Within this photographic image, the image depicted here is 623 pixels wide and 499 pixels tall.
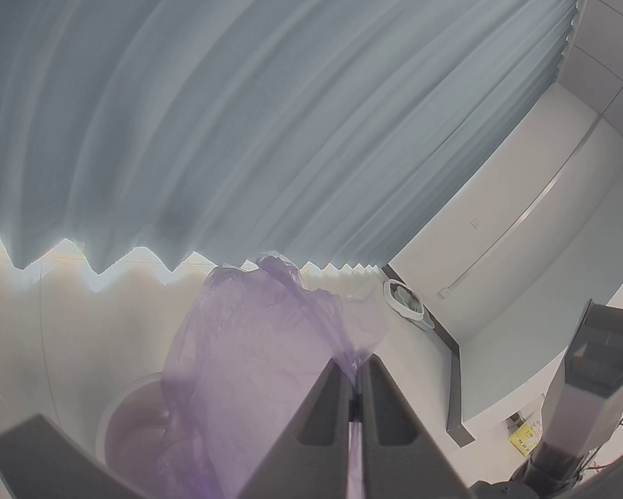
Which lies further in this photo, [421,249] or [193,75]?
[421,249]

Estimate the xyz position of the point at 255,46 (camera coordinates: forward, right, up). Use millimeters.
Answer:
(368, -131, 409)

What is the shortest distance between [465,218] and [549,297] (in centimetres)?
94.6

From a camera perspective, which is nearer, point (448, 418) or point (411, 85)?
point (411, 85)

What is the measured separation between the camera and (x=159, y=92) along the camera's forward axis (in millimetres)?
287

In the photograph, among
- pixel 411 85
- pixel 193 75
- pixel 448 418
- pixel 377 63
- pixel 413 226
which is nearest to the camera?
pixel 193 75

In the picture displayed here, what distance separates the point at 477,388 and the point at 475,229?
1.288m

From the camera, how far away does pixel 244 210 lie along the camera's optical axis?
0.680 m

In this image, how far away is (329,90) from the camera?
1.712ft

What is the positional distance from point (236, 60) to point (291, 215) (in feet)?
1.684

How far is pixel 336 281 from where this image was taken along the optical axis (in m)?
1.348

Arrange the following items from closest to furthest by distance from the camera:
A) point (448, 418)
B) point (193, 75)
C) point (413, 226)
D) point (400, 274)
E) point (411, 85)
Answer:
point (193, 75) → point (411, 85) → point (448, 418) → point (413, 226) → point (400, 274)

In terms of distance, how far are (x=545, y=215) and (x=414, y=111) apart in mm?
1737

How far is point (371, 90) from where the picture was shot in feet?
1.714

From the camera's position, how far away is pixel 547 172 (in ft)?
4.105

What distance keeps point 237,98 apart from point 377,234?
1.072m

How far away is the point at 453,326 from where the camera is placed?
1.713 meters

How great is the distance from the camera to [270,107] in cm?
44.4

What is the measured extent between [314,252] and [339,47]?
0.840 meters

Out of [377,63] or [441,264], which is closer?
[377,63]

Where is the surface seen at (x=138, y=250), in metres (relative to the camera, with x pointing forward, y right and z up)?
(0.593, -0.504, -0.008)

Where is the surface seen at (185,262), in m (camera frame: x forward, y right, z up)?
(0.716, -0.414, -0.044)

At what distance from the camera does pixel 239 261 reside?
78.3 centimetres
